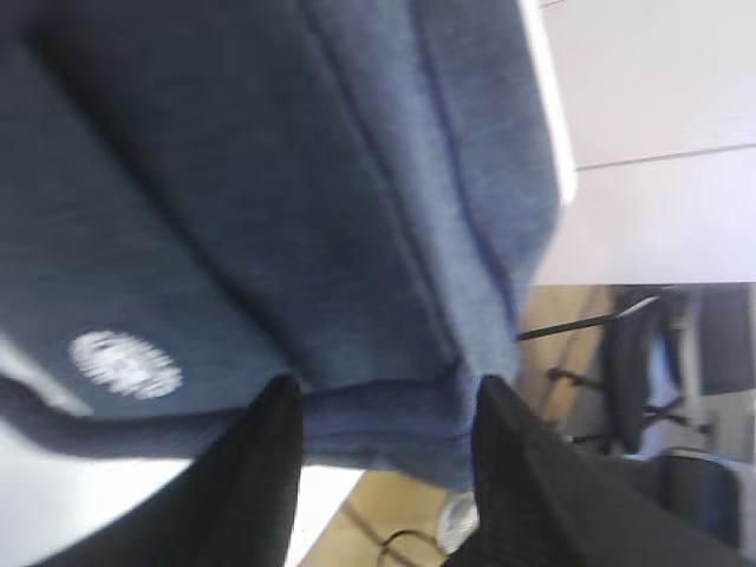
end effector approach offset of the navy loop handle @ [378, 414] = 9mm
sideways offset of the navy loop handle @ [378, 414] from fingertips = left by 3mm
